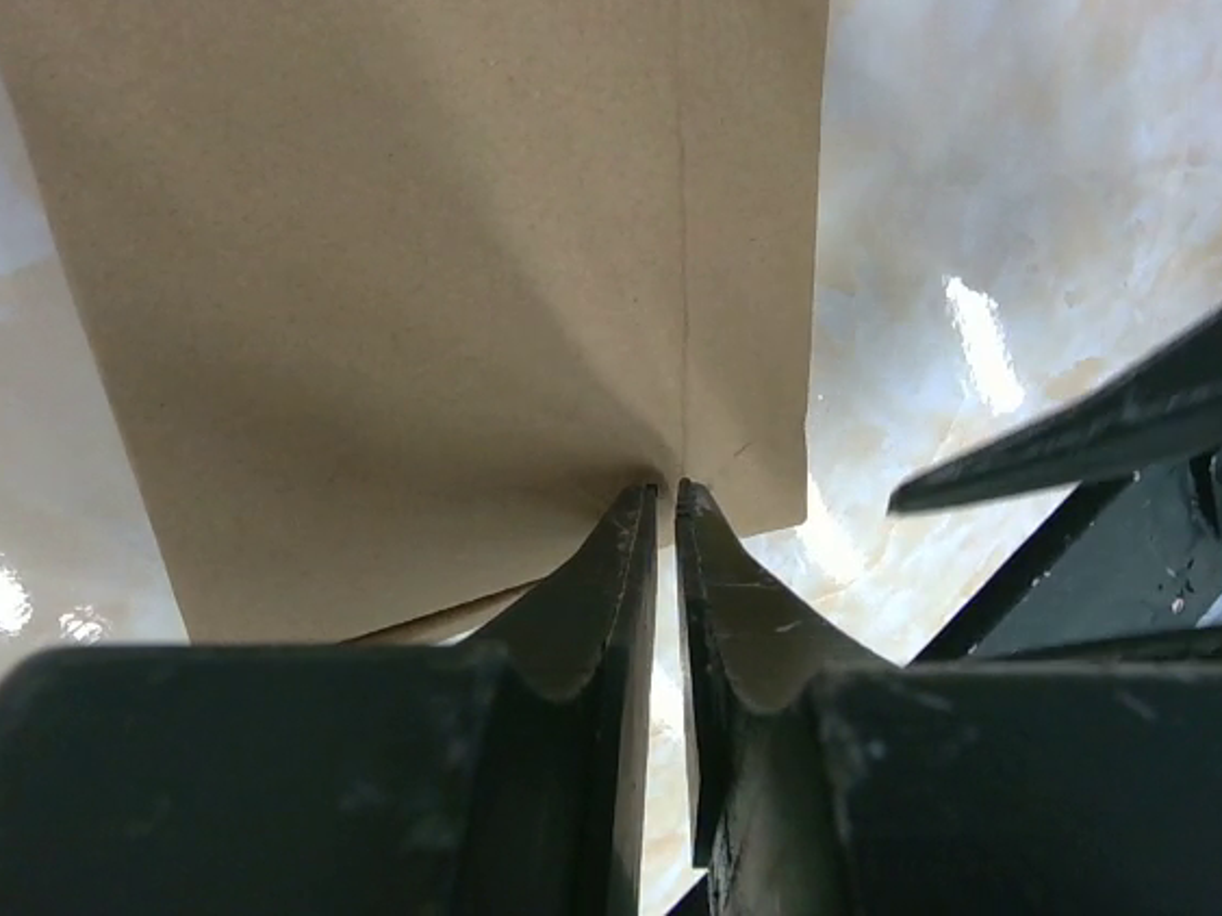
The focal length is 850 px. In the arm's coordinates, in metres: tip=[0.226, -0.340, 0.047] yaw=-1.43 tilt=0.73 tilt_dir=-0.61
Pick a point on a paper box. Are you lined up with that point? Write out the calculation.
Paper box: at (389, 200)
Going straight down, the gripper lands at: (662, 505)
Error right in the image ≈ -0.041 m
Error up in the image ≈ 0.055 m
Image right, in the arm's axes = (cos(yaw), sin(yaw)) = (cos(-1.43), sin(-1.43)) = (0.140, -0.990)
Image up, in the arm's axes = (-sin(yaw), cos(yaw)) = (0.990, 0.140)
Move = error right × image right + error up × image up = -0.041 × (0.140, -0.990) + 0.055 × (0.990, 0.140) = (0.049, 0.048) m
Goal = tip + move = (0.226, -0.340) + (0.049, 0.048) = (0.275, -0.292) m
Length of the move = √(0.049² + 0.048²) = 0.069 m
Lined up (within 0.02 m)? 0.069 ≥ 0.02, so no
